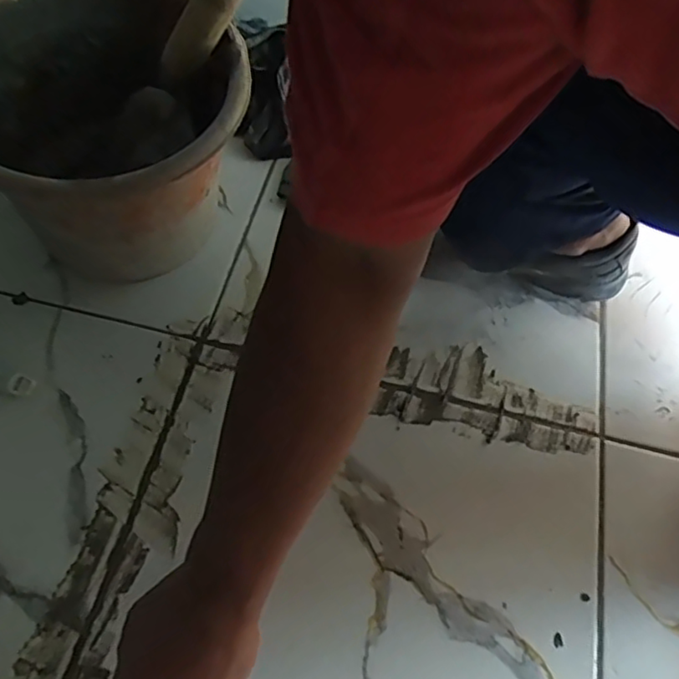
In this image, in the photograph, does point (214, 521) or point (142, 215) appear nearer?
point (214, 521)

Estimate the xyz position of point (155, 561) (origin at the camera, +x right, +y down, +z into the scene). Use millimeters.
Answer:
(-154, 186, 510)

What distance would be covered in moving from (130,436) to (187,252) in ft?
0.671

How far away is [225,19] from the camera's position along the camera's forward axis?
19.91 inches

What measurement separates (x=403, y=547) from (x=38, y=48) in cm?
60.1

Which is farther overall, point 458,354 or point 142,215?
point 458,354

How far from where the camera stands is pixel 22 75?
605 millimetres

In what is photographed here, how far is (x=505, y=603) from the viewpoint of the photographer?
0.509 metres

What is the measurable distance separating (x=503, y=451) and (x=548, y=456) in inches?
1.68

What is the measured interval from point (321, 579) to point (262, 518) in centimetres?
16.9

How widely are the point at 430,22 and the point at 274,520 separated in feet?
0.932

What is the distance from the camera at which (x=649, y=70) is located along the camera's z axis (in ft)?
0.814

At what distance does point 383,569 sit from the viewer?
51.7cm

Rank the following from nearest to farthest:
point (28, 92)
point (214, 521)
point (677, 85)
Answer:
point (677, 85) → point (214, 521) → point (28, 92)

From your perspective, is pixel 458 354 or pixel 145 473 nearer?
pixel 145 473

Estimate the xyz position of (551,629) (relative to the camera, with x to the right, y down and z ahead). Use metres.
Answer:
(0.175, 0.239, 0.505)

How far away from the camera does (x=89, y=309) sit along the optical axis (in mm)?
628

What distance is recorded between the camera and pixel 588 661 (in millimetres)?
496

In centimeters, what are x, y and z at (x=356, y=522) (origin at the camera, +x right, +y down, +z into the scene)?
(1.5, 16.0, 53.4)

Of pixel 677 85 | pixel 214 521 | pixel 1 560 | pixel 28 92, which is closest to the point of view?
pixel 677 85

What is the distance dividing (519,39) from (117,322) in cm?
50.8

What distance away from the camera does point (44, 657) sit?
0.471 metres

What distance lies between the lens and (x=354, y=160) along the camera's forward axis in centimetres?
26.7
